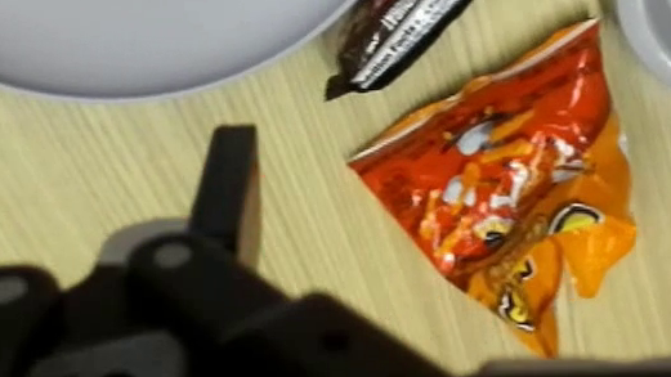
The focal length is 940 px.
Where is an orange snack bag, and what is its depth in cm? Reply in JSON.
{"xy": [496, 169], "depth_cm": 36.6}
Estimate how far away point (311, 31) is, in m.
0.36
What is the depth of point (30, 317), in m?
0.10
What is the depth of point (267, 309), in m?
0.10
